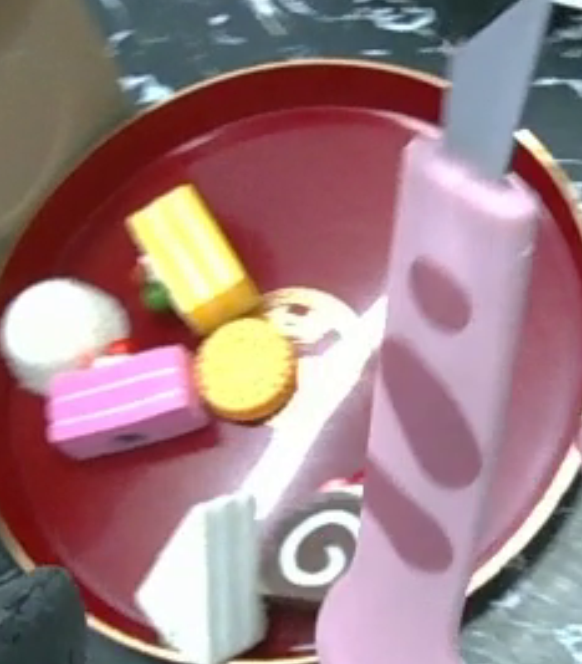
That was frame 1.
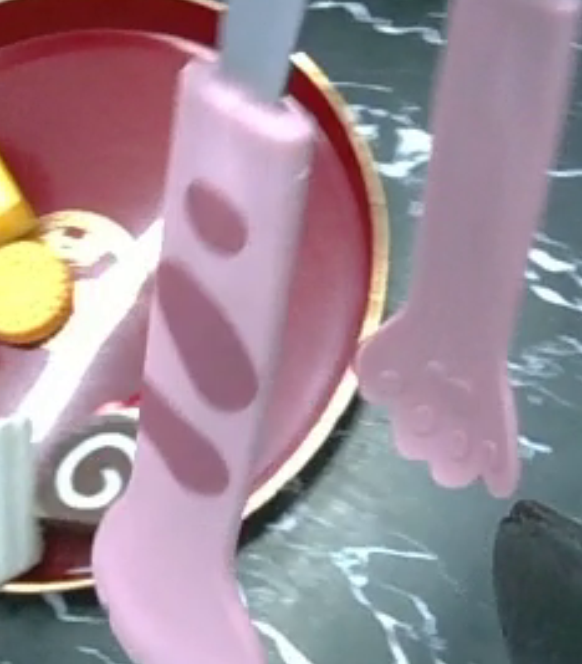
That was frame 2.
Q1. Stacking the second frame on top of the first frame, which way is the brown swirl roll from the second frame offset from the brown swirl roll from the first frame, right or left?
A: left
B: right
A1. A: left

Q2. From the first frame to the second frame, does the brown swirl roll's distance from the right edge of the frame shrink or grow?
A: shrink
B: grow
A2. B: grow

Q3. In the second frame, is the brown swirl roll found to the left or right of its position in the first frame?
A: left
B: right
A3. A: left

